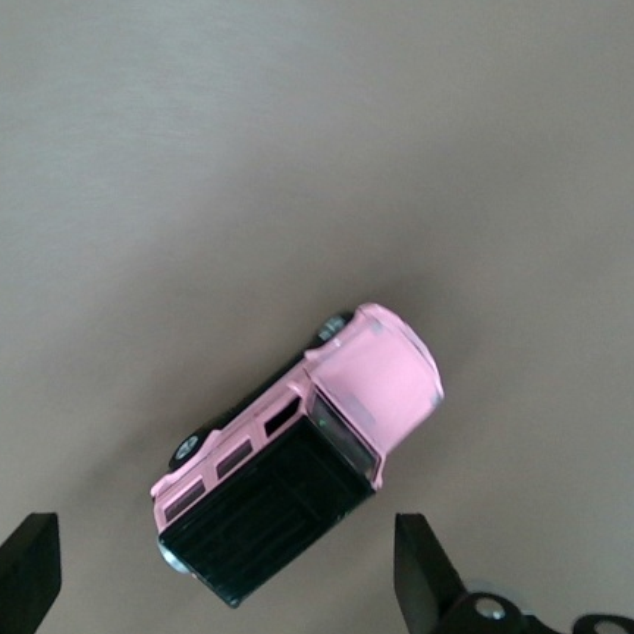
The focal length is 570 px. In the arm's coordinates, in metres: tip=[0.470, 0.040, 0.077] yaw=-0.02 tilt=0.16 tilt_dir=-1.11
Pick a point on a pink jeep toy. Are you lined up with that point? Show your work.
Pink jeep toy: pixel (297, 458)
Spot straight below the gripper: (226, 433)
Error right in the picture ≈ 0.025 m
Error up in the picture ≈ 0.000 m
Picture right, in the arm's axes = (cos(yaw), sin(yaw)) = (cos(-0.02), sin(-0.02)) = (1.000, -0.020)
Picture up, in the arm's axes = (-sin(yaw), cos(yaw)) = (0.020, 1.000)
Move = error right × picture right + error up × picture up = 0.025 × (1.000, -0.020) + 0.000 × (0.020, 1.000) = (0.025, -0.001) m
Target = tip + move = (0.470, 0.040) + (0.025, -0.001) = (0.495, 0.039) m
Distance to move = √(0.025² + (-0.001)²) = 0.025 m
Lined up (within 0.02 m)? 0.025 ≥ 0.02, so no
